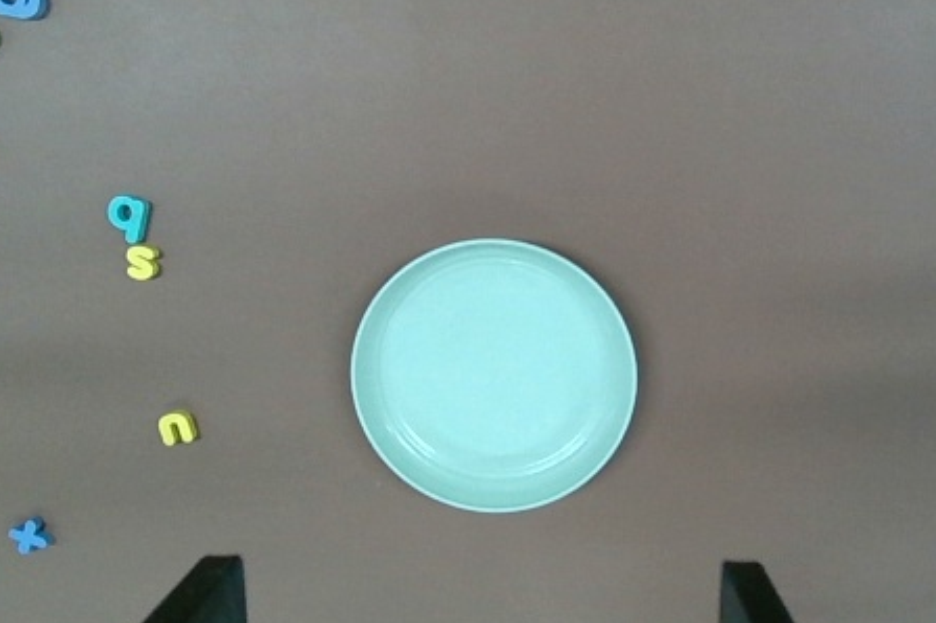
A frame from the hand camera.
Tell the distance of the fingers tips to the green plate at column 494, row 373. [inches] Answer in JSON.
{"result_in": 16.5}
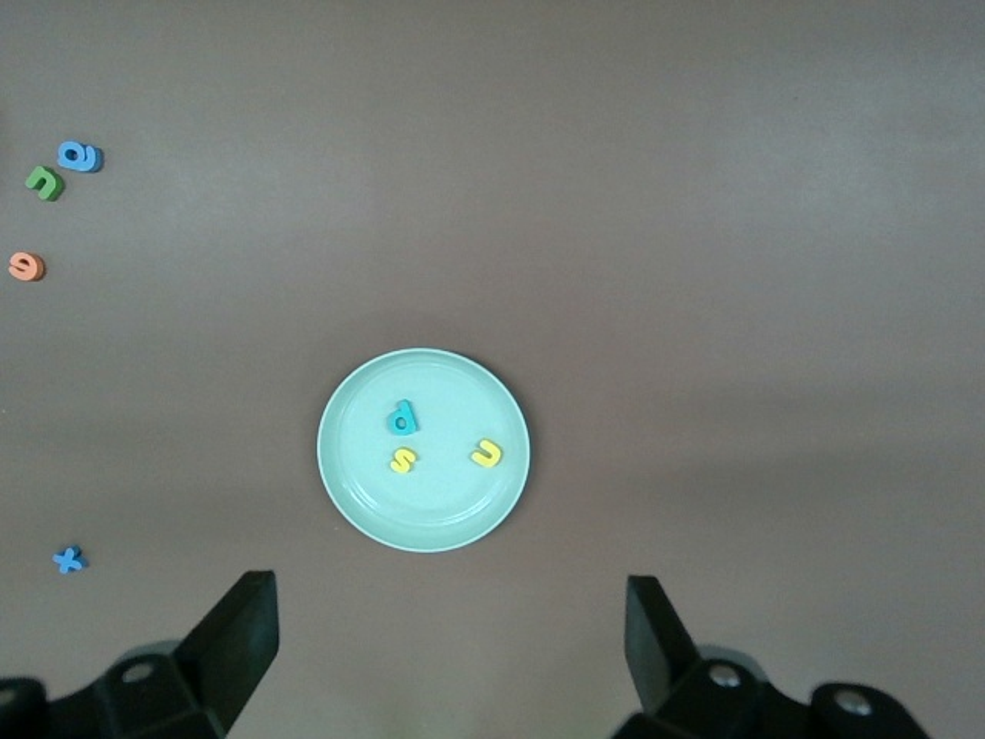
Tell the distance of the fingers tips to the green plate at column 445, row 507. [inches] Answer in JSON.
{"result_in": 16.9}
